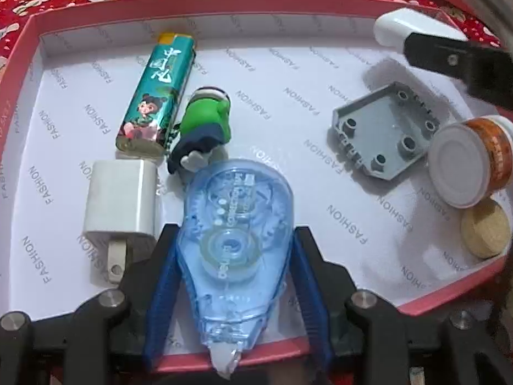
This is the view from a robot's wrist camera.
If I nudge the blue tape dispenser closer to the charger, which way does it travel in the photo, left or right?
left
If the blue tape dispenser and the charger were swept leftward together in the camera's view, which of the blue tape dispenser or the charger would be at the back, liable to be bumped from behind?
the blue tape dispenser
